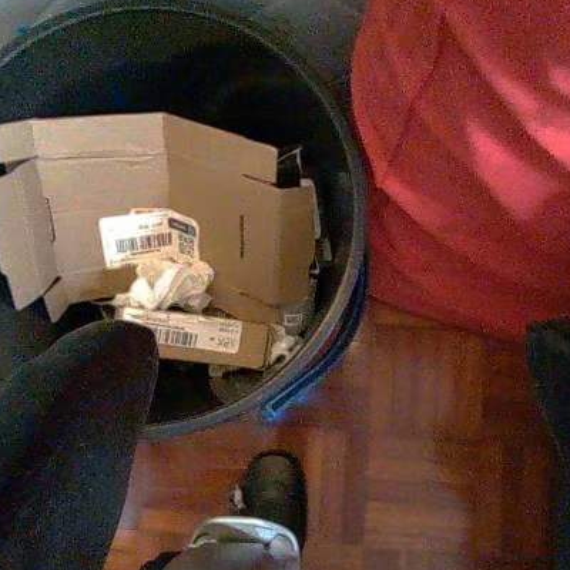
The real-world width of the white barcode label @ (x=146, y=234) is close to 1.7 inches.
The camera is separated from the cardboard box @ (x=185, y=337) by 18.7 inches.
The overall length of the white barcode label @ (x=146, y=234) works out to 3.3 inches.
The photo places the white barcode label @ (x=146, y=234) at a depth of 20.1 inches.
